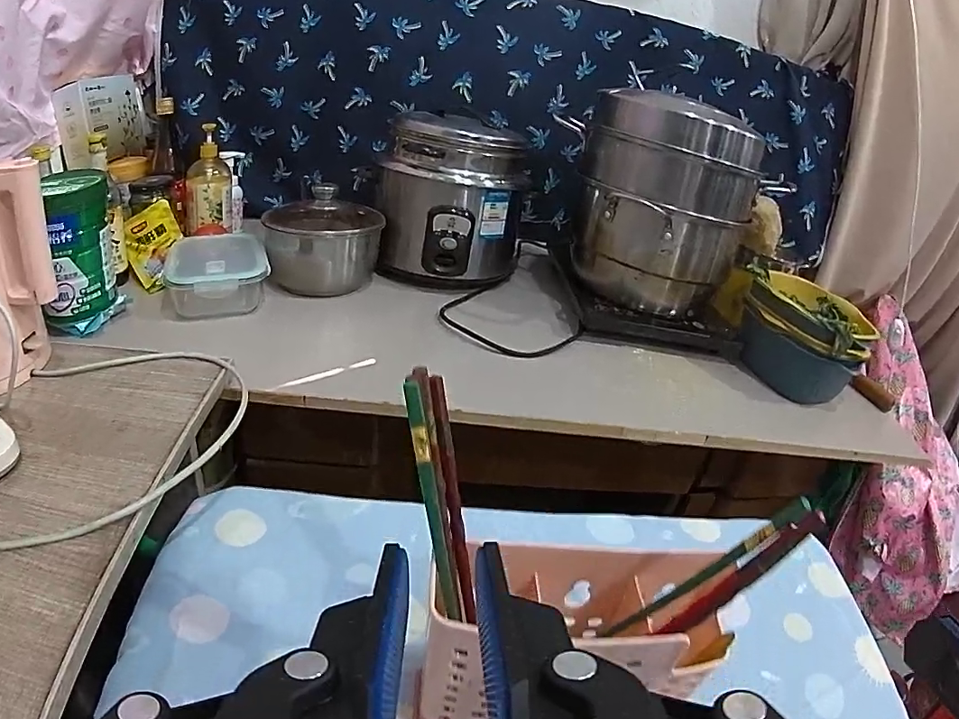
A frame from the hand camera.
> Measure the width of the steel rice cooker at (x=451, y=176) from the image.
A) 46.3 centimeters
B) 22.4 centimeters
B
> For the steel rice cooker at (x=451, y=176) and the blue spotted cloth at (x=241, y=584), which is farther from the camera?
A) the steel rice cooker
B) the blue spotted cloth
A
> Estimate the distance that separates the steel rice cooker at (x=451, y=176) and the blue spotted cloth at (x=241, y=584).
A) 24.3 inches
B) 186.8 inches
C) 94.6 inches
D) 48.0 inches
A
